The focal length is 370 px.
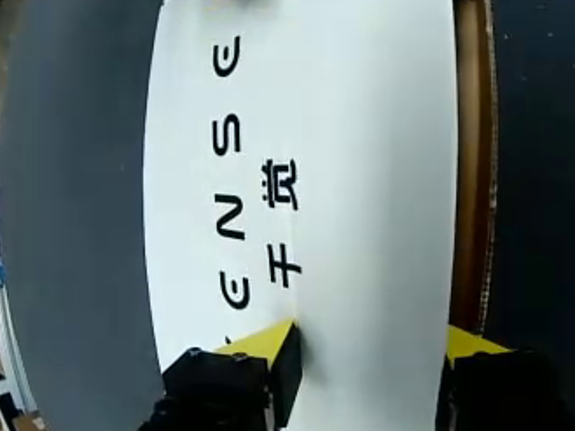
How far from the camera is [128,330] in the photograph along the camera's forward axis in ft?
0.807

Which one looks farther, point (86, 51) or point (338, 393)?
point (86, 51)

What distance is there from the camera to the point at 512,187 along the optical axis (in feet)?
0.386

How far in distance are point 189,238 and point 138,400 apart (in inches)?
7.96

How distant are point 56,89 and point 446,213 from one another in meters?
0.349

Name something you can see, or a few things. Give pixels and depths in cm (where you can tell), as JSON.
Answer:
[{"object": "lid", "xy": [324, 129], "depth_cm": 9.9}, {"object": "brown cardboard strip", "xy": [472, 129]}]

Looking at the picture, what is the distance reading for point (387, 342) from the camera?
0.306 feet

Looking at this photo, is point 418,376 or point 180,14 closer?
point 418,376

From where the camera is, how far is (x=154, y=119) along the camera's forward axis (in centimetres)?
15.6

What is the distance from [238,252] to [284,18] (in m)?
0.079

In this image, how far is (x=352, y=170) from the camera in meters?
0.095

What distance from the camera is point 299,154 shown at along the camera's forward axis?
106 mm

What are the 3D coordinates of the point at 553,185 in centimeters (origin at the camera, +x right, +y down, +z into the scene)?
(9.6, -1.0, 10.9)

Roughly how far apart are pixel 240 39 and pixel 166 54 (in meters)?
0.050

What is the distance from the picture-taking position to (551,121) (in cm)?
10.7

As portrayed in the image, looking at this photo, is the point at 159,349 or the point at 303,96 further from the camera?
the point at 159,349

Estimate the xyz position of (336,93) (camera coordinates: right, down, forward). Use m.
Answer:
(0.013, -0.033, 0.095)

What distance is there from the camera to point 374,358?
0.317ft
